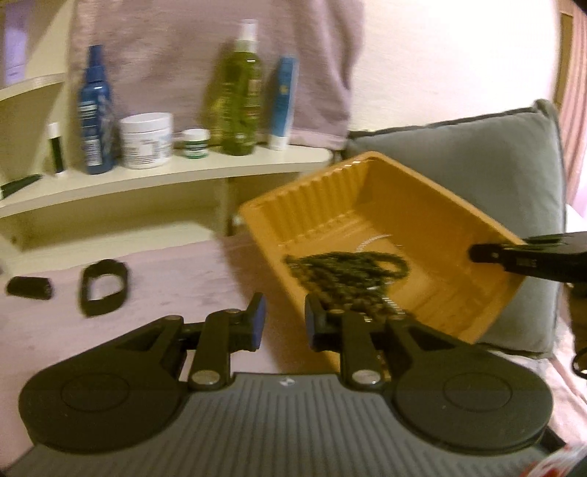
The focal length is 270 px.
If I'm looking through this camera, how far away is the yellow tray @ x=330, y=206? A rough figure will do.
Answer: 36 cm
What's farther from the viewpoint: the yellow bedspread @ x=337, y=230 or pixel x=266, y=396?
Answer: I don't see any yellow bedspread in this image.
